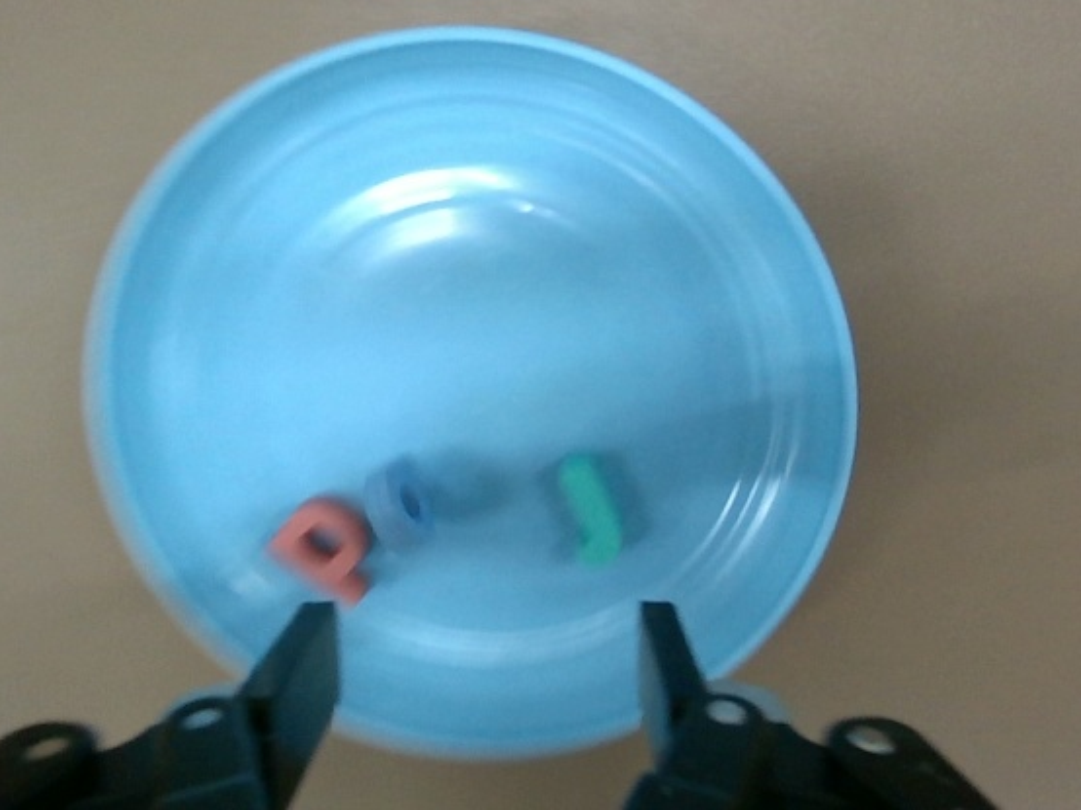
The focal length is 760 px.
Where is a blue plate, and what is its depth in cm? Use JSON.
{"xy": [469, 244], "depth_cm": 20.2}
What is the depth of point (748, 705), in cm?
11.4
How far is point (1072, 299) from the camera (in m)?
0.205
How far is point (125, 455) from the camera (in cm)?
20.2
